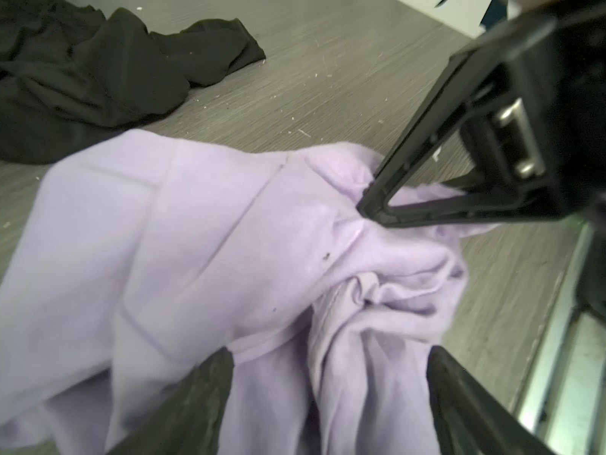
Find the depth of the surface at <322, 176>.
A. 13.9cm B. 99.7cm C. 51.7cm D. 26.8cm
A
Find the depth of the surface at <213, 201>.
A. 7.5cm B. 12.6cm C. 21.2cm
B
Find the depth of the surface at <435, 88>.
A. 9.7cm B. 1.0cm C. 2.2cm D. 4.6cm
A
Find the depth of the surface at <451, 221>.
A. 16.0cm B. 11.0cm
B
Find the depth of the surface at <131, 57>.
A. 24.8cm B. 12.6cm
A
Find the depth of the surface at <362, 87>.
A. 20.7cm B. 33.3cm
B
